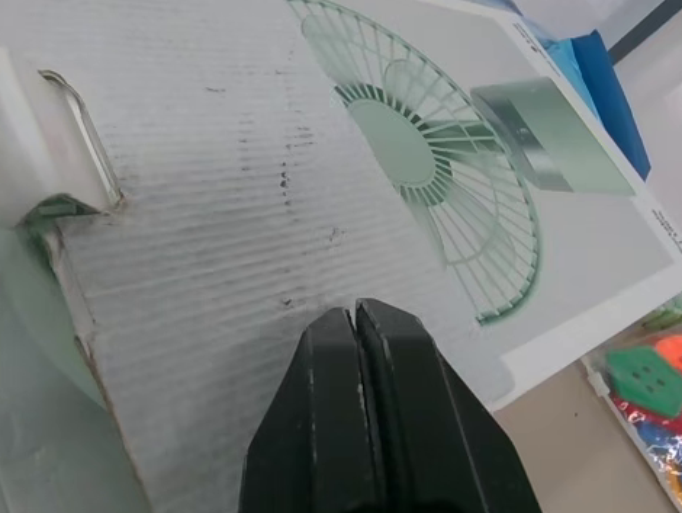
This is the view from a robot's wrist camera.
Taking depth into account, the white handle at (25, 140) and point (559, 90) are 8.4 inches apart.
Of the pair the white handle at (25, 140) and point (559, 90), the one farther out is point (559, 90).
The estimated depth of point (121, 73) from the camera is 4.4 inches.
